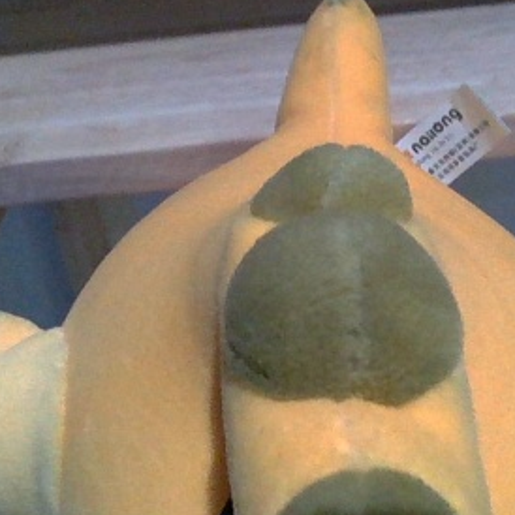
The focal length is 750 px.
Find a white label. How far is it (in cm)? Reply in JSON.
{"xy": [465, 136], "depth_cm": 23.5}
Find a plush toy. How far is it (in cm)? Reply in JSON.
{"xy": [314, 339], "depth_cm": 6.7}
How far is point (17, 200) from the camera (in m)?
0.257
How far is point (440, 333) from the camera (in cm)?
7.1
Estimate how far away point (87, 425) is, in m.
0.129
